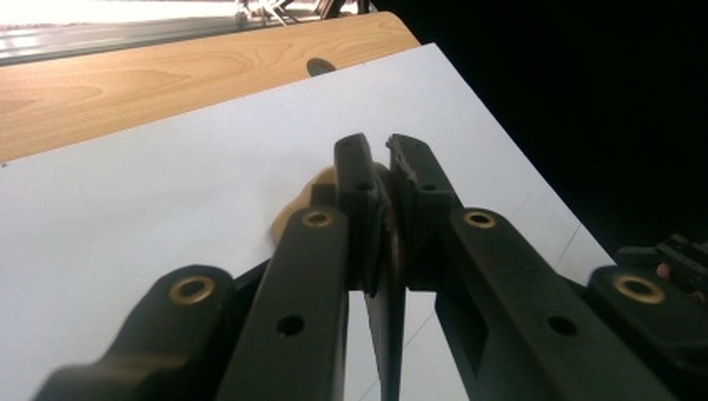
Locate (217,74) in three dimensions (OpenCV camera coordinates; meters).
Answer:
(-0.151, -0.141, 0.402)

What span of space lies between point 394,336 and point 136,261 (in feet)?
0.801

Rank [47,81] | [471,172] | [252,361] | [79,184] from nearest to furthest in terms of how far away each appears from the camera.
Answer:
[252,361] < [79,184] < [47,81] < [471,172]

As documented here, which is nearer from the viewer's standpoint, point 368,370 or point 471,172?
point 368,370

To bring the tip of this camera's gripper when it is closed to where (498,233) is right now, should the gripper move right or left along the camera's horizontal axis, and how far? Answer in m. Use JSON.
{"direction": "right", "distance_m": 0.025}

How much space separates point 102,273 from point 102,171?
82 mm

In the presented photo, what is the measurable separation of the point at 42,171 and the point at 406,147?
287 mm

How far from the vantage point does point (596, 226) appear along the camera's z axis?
2.850ft

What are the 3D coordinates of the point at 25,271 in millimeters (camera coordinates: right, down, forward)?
(-212, 46, 232)

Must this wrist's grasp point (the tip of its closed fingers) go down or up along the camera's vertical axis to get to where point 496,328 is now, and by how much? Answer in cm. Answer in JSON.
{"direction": "down", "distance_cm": 2.6}

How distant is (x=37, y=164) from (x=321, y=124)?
0.255 m

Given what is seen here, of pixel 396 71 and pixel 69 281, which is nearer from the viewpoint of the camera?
pixel 69 281

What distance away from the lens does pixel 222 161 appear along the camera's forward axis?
1.103 ft

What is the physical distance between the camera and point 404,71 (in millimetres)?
545

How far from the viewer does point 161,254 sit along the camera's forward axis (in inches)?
10.85

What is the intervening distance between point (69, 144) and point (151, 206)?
89 mm

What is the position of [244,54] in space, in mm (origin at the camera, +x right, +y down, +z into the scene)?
(-132, -176, 434)

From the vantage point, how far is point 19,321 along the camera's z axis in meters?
0.220

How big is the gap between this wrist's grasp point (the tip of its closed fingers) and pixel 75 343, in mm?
238

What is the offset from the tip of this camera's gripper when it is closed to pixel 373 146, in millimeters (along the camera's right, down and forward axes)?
(19, -62, 334)

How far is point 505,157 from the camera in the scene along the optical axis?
573mm

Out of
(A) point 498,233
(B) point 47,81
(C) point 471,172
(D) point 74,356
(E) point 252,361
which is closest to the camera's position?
(E) point 252,361

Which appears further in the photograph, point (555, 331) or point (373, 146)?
point (373, 146)

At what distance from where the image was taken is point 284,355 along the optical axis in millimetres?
49

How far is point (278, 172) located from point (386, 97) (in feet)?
0.702

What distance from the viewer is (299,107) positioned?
1.351 feet

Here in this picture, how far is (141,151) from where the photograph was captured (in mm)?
303
